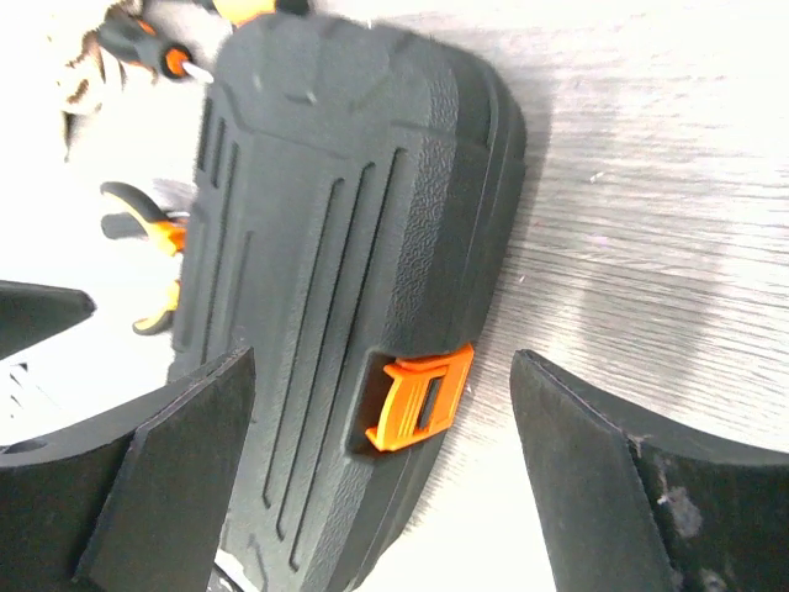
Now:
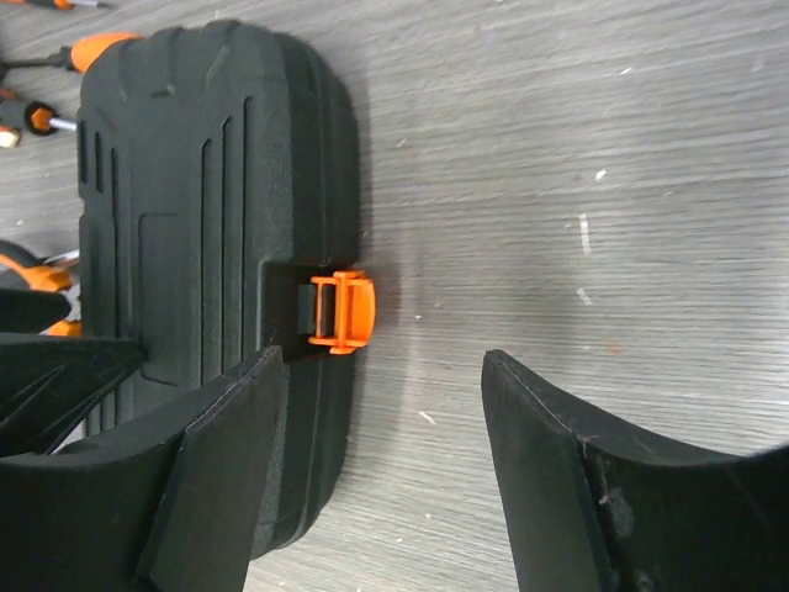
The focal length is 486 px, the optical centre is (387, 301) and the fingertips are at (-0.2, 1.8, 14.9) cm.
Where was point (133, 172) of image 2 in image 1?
[252, 179]
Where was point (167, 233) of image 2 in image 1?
[273, 264]
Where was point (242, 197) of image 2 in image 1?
[365, 266]
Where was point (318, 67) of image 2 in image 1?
[499, 104]
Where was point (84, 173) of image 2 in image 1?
[202, 158]
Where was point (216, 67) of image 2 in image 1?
[371, 91]
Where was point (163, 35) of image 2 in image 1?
[317, 23]
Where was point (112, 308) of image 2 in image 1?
[205, 314]
